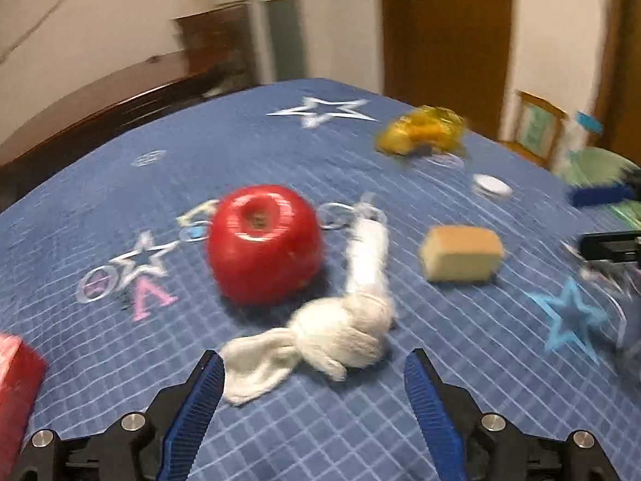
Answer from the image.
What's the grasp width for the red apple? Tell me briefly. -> 7.1 cm wide.
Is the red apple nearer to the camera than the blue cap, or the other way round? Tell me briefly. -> It looks like the red apple is nearer.
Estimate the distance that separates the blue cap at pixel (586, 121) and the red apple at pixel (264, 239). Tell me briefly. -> 142.7 cm or so.
